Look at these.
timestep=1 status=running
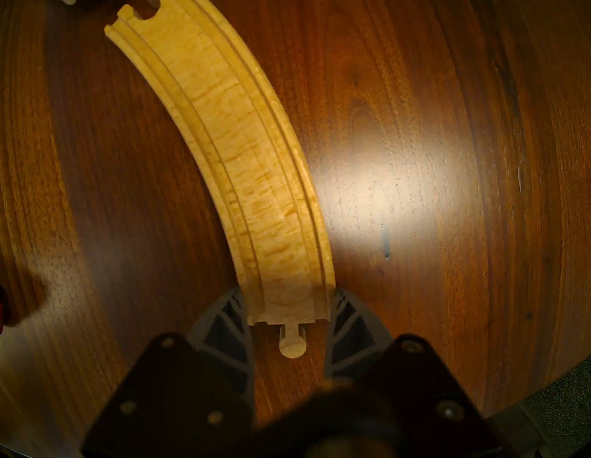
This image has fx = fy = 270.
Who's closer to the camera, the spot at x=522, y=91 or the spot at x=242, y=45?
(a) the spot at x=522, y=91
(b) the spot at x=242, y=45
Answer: (b) the spot at x=242, y=45
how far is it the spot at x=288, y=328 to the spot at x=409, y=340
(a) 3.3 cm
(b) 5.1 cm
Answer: (b) 5.1 cm
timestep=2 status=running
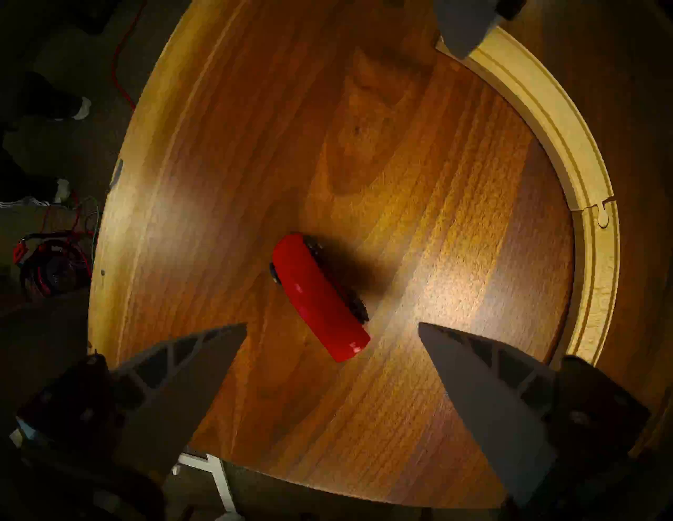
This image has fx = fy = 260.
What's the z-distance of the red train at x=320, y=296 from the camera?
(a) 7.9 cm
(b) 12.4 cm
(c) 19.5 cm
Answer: (b) 12.4 cm
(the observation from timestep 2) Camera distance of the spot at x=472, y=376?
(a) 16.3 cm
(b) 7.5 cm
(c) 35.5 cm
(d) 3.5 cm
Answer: (b) 7.5 cm
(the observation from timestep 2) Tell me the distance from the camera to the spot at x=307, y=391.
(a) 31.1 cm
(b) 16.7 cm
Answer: (b) 16.7 cm
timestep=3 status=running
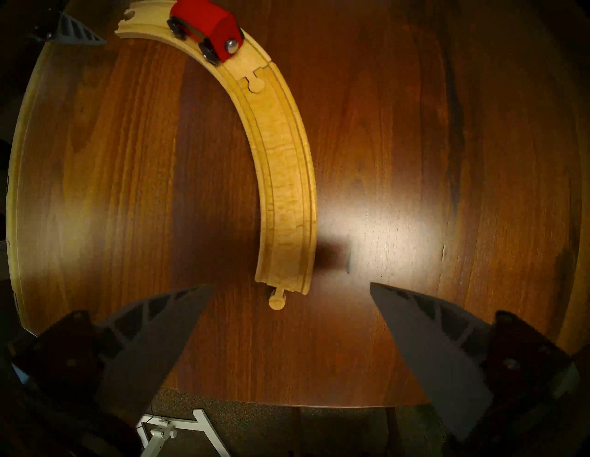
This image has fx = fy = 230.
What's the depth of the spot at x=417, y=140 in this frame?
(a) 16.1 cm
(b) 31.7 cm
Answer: (a) 16.1 cm
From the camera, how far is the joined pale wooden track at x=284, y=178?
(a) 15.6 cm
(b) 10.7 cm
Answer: (a) 15.6 cm
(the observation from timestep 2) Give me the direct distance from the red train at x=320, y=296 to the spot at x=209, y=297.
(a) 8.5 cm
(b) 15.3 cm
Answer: (a) 8.5 cm
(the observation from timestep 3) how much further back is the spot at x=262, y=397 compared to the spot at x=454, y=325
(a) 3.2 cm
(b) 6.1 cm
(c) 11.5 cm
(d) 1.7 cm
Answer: (c) 11.5 cm
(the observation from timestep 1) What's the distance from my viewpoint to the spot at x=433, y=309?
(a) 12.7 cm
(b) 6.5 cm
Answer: (a) 12.7 cm
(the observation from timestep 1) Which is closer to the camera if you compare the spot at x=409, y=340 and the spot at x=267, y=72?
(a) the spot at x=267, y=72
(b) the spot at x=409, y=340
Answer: (b) the spot at x=409, y=340
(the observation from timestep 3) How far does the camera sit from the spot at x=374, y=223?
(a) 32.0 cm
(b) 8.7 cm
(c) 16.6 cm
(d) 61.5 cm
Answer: (c) 16.6 cm
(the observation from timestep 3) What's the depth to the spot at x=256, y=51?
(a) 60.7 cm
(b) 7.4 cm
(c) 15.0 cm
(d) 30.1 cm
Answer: (c) 15.0 cm
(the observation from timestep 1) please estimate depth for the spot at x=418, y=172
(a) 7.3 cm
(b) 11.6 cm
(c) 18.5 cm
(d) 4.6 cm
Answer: (b) 11.6 cm
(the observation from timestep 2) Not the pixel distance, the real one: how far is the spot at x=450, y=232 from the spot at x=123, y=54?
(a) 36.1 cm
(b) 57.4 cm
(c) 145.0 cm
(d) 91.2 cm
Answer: (c) 145.0 cm
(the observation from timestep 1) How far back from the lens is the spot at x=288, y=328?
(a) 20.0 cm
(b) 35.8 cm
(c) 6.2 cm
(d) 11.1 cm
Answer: (d) 11.1 cm
